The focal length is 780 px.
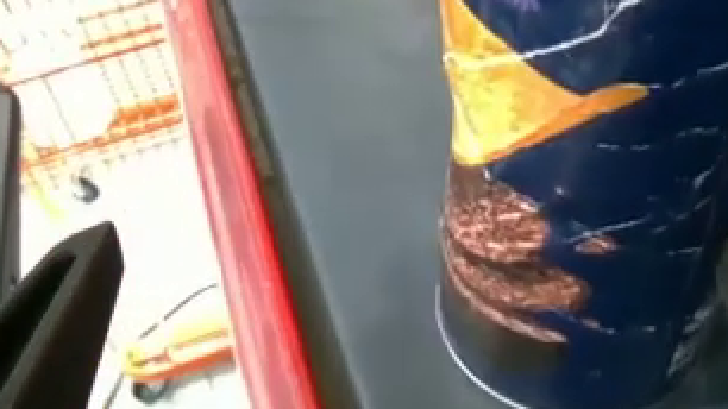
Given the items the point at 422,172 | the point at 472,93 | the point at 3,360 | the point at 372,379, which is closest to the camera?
the point at 3,360

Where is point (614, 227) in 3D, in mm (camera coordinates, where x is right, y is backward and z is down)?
(42, -131, 4)

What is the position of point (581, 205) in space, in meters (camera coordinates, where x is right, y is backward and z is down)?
(0.036, -0.128, 0.000)

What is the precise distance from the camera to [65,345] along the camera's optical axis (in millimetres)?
99

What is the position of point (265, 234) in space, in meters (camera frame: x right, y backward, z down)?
(-0.030, -0.241, 0.010)

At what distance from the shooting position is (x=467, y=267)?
16.4cm

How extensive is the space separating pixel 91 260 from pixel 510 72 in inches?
2.60

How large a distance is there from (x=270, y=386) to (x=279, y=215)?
5.9cm

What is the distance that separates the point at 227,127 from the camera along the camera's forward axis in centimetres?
27.7

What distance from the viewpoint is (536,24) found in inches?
4.22

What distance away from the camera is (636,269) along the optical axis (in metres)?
0.14

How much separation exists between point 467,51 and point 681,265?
0.06 meters

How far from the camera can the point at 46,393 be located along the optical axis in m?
0.09

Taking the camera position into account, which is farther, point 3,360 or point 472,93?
point 472,93

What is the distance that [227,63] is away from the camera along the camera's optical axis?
0.31 metres

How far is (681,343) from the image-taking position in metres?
0.16

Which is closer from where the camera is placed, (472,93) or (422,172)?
(472,93)

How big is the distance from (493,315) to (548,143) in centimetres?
5.6

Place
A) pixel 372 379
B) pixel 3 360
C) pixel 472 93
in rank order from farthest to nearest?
pixel 372 379, pixel 472 93, pixel 3 360

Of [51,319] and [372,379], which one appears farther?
[372,379]

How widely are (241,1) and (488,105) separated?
232mm

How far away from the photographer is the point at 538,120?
11.9 centimetres

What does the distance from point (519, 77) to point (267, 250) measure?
0.14 meters
